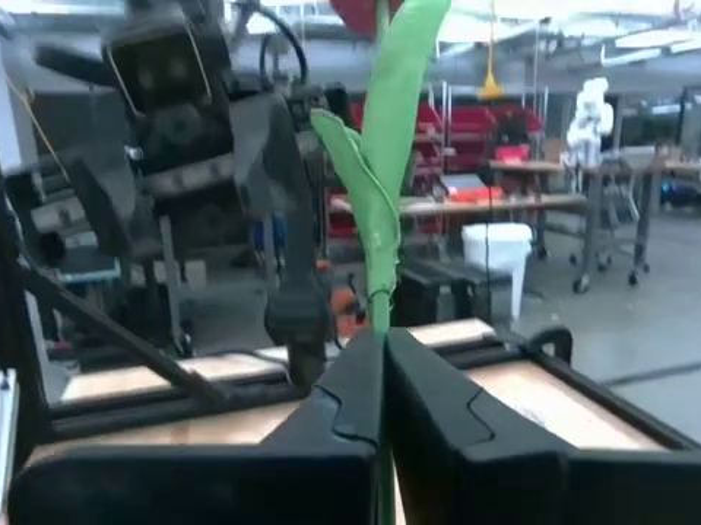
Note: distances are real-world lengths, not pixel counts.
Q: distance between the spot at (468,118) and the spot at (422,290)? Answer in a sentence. The direct distance between the spot at (468,118) and the spot at (422,290) works out to 8.7ft.
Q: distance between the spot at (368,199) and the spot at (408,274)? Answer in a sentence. The direct distance between the spot at (368,199) and the spot at (408,274) works out to 7.7ft.
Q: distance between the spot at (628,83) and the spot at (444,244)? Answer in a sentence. The direct distance between the spot at (628,83) and the spot at (444,244) works out to 9.7ft.
